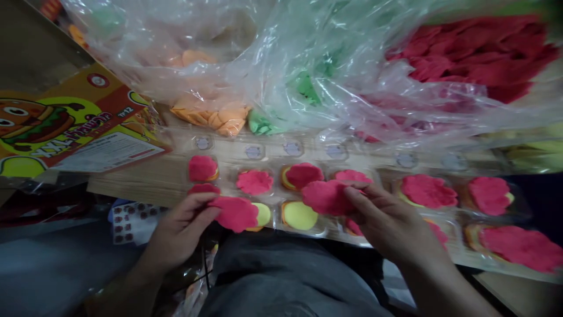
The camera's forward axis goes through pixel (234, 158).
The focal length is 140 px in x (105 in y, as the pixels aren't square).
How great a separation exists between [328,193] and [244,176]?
5.48 inches

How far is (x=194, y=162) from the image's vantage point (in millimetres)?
287

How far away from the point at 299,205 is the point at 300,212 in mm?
15

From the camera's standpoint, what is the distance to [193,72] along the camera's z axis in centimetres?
25.8

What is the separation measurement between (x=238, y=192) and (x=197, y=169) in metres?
0.104

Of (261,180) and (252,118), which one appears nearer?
(261,180)

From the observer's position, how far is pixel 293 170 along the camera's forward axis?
26.3 cm

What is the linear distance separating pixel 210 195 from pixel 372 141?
1.186 feet

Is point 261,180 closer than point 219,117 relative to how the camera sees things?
Yes

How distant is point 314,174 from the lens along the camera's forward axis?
257 mm

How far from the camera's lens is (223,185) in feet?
0.944

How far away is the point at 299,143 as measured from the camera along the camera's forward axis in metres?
0.310

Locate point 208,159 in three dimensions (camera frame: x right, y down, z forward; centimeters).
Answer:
(-5.5, 0.3, 28.8)

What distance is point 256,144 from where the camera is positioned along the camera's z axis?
31.8cm

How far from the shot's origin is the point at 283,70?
8.25 inches

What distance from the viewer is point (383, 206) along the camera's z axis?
0.161 metres

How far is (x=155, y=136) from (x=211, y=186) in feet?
0.551

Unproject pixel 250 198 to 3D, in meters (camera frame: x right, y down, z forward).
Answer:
(0.030, 0.101, 0.262)

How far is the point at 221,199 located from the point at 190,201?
0.121 ft

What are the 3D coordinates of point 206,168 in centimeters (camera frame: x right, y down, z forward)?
(-5.8, 2.7, 28.6)
